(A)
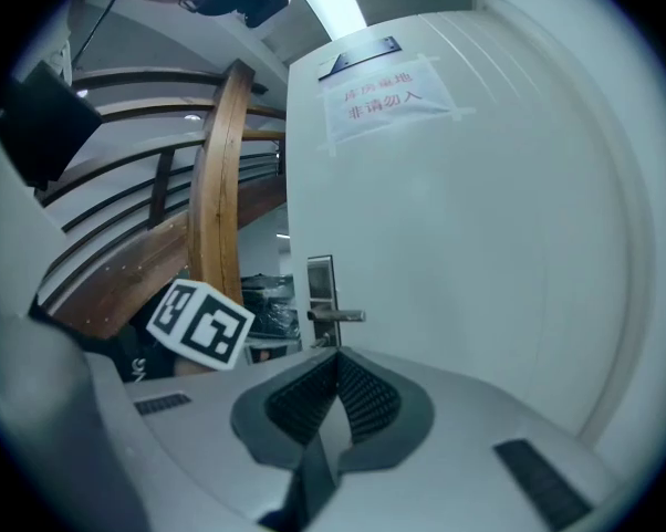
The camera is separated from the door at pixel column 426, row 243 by 277 millimetres.
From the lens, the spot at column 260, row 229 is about 2513 millimetres away.
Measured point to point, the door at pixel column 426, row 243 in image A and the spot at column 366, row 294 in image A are 154 millimetres apart.
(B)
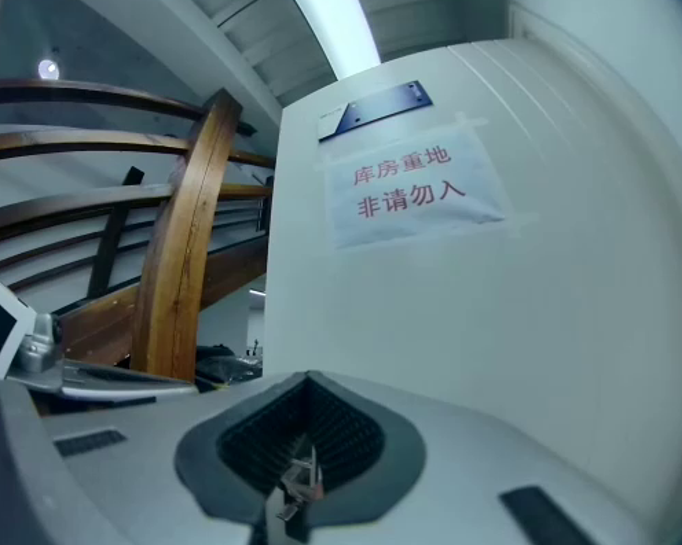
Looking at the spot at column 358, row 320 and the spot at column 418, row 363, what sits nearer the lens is the spot at column 418, row 363.
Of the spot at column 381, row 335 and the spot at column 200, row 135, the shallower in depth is the spot at column 381, row 335.
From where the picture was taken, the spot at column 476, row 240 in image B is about 277 millimetres away.
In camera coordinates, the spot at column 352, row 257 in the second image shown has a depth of 345 millimetres.
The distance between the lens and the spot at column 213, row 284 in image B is 718 millimetres.
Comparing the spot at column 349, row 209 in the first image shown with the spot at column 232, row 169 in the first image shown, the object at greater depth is the spot at column 232, row 169 in the first image shown.
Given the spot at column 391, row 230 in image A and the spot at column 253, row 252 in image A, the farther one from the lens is the spot at column 253, row 252 in image A.
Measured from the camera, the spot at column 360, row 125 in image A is 316 millimetres away.
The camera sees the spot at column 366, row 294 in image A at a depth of 339 millimetres.
